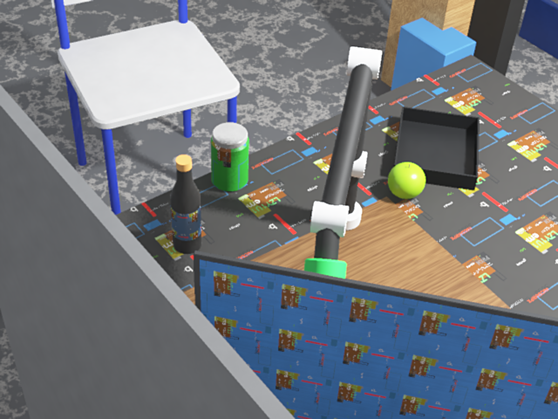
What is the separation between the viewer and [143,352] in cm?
113.3

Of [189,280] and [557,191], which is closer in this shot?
[189,280]

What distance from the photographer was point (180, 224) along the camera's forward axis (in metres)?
1.77

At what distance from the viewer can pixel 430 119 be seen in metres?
2.17

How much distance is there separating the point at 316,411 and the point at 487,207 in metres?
0.78

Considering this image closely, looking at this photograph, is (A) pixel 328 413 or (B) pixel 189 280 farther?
(B) pixel 189 280

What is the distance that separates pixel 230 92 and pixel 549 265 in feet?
3.56

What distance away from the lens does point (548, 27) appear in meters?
3.52

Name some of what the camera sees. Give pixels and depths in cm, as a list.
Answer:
- tray (440,146): 212.1 cm

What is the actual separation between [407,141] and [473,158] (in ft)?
0.53

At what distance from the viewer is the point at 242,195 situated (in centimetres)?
196.9

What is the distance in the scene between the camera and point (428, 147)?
6.944 feet

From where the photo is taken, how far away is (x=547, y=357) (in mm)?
1196

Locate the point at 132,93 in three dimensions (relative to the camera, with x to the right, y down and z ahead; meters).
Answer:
(-0.414, -0.328, 2.504)

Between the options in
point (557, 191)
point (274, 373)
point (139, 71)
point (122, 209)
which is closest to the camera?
point (274, 373)

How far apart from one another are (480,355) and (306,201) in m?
0.80

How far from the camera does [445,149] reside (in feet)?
6.93

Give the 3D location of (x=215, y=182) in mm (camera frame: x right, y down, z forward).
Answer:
(-141, -61, 1967)
